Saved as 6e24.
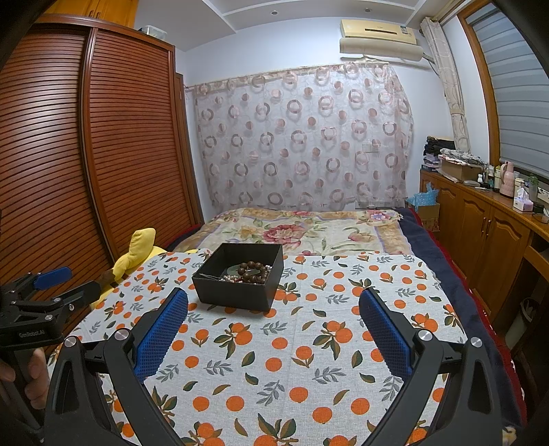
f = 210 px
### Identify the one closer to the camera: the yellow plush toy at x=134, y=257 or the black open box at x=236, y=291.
the black open box

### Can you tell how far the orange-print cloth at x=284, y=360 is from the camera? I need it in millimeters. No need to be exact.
about 232 millimetres

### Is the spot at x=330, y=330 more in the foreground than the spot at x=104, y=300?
yes

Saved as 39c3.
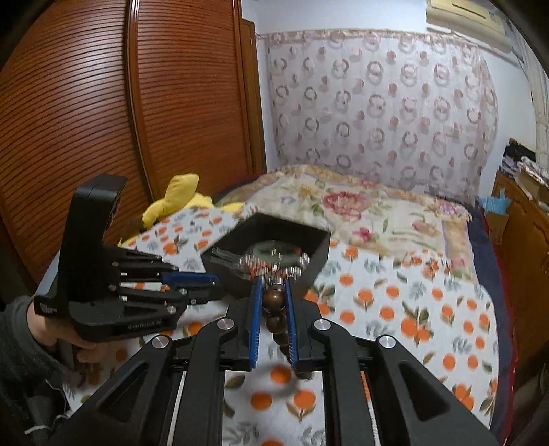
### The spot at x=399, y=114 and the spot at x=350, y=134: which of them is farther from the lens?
the spot at x=350, y=134

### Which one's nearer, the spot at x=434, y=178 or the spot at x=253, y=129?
the spot at x=253, y=129

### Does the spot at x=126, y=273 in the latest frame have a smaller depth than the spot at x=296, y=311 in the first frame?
yes

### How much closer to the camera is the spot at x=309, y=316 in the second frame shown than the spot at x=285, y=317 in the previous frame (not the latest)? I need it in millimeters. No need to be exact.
216 millimetres

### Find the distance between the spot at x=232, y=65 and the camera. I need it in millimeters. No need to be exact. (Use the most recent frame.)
about 956 millimetres

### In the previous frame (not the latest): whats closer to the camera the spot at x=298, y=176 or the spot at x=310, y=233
the spot at x=310, y=233

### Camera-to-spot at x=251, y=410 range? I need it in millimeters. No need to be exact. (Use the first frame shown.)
about 168 millimetres

